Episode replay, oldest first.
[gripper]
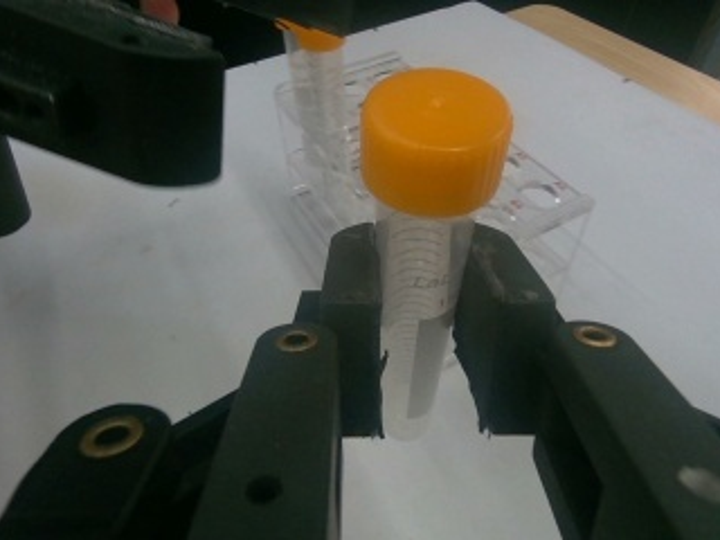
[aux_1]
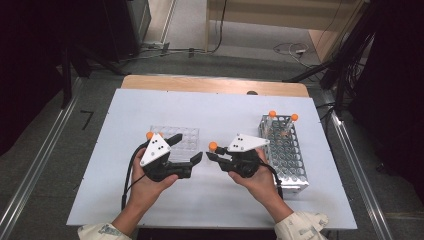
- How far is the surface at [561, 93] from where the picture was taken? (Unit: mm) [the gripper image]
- 379 mm
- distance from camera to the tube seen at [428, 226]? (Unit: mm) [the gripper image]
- 67 mm
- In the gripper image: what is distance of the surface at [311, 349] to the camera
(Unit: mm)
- 72 mm
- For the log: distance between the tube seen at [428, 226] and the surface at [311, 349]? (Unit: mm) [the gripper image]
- 25 mm
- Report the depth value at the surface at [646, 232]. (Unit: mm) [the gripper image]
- 276 mm
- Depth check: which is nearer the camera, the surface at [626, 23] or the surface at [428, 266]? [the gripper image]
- The surface at [428, 266]
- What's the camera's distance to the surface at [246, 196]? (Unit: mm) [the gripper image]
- 314 mm
